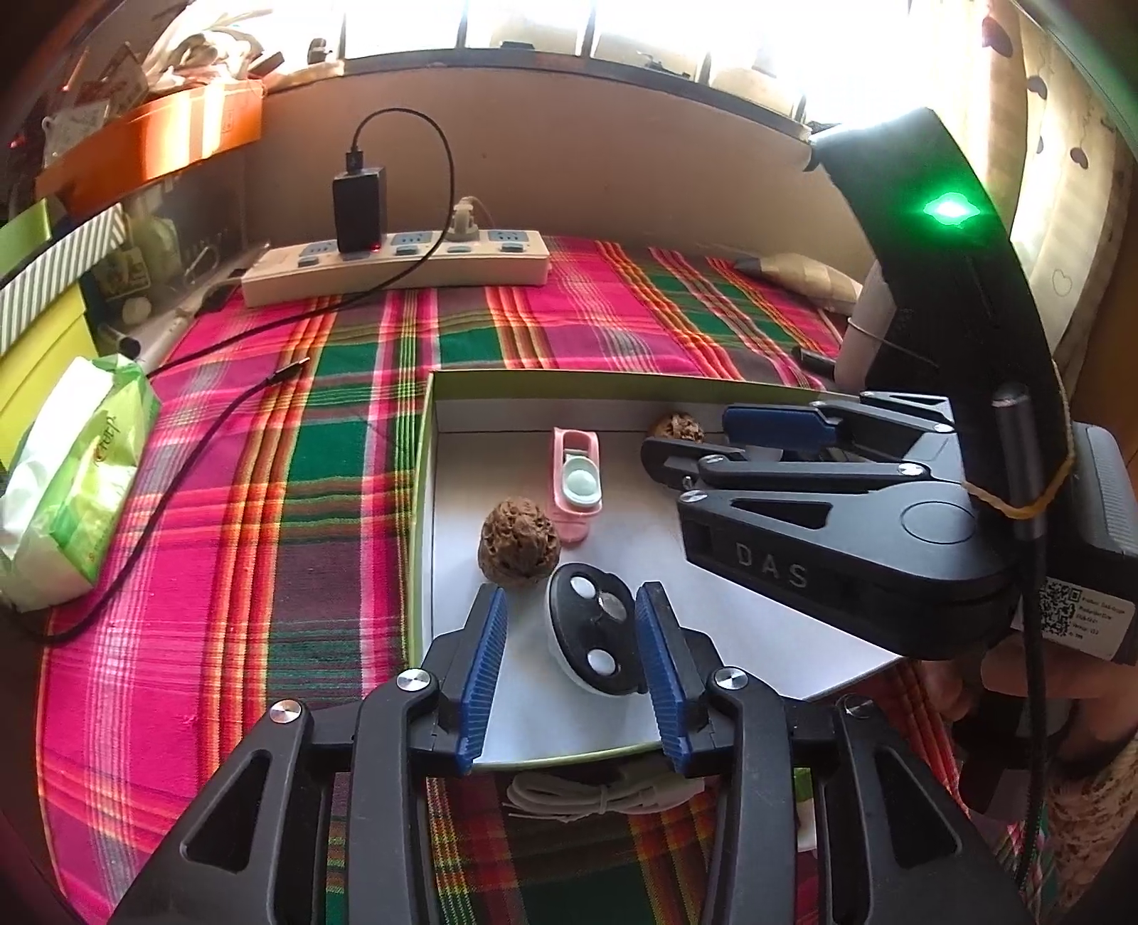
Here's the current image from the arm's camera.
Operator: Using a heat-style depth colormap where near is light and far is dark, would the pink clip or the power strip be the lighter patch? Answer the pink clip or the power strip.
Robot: the pink clip
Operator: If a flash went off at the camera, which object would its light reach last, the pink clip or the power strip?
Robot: the power strip
